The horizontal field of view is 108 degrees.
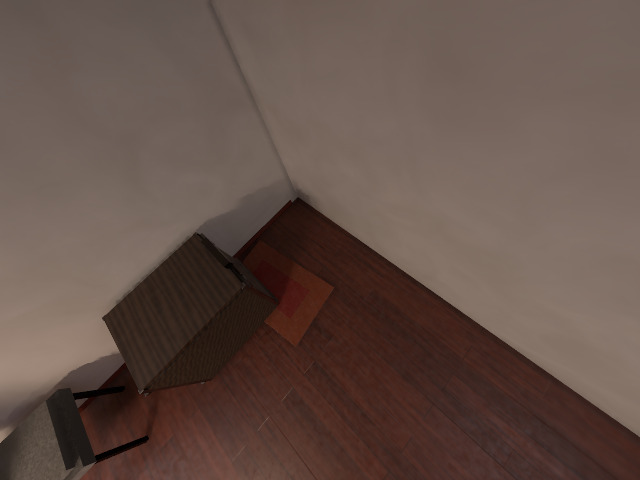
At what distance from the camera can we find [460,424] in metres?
1.601

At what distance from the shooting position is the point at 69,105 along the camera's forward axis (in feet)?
3.368

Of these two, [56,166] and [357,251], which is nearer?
[56,166]

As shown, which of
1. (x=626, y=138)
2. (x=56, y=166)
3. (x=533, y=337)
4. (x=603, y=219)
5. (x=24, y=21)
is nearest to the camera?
(x=626, y=138)

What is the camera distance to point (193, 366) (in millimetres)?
1644

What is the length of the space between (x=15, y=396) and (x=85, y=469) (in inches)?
28.11

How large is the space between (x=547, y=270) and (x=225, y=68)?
76.26 inches

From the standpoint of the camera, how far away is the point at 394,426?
5.440 ft

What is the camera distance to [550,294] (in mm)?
1057

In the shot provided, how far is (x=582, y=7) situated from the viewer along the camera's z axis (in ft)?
1.448

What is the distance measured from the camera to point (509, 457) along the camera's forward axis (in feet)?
4.897

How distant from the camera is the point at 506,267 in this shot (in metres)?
1.126

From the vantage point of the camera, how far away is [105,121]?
3.741 feet

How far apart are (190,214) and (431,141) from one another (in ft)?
5.488

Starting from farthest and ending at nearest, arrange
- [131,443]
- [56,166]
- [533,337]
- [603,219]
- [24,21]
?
1. [131,443]
2. [533,337]
3. [56,166]
4. [24,21]
5. [603,219]

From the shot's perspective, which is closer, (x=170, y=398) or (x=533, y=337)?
(x=533, y=337)

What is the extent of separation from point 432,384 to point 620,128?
178.3cm

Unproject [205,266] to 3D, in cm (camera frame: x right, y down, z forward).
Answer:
(-80.9, 18.7, 165.5)

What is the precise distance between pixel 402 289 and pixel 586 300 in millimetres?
1168

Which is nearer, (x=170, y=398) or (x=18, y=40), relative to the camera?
(x=18, y=40)

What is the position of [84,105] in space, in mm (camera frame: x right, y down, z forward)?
(-1066, -609, 1059)

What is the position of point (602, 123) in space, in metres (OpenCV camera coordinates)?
(0.649, -0.268, 0.538)

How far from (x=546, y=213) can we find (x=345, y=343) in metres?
1.589
